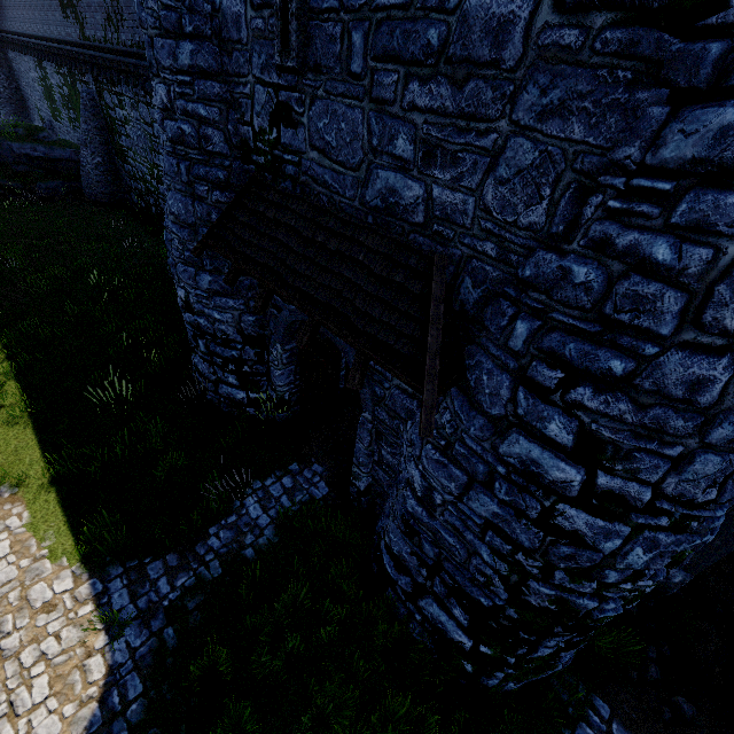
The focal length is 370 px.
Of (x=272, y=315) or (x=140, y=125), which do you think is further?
(x=140, y=125)

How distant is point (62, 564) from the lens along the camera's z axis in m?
6.95

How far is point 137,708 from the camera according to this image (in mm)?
5637

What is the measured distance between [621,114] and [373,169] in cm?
288

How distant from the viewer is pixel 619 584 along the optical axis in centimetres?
443

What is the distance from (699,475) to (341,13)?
640 centimetres

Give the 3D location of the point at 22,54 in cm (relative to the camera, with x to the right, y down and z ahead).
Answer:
(-2691, -2440, 2866)

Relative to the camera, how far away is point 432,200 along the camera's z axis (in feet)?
14.8

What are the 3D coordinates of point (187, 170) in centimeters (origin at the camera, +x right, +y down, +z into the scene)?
(-368, -403, 752)

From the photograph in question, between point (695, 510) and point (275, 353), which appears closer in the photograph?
point (695, 510)

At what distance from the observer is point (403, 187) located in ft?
15.6

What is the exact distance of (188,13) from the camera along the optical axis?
20.2ft

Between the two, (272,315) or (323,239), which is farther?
(272,315)

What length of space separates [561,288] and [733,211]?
1.25 metres

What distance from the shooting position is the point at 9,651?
588 cm

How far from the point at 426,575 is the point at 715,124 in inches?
271

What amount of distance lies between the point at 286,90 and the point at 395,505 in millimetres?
7311

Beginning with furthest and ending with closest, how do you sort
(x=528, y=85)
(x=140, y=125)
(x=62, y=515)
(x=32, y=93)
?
(x=32, y=93)
(x=140, y=125)
(x=62, y=515)
(x=528, y=85)

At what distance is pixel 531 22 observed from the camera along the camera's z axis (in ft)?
10.4

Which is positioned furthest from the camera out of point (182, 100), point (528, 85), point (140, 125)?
point (140, 125)

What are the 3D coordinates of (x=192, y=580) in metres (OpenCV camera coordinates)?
(-3.42, 4.18, 7.17)

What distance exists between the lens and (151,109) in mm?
16109

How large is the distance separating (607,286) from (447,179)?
6.99ft
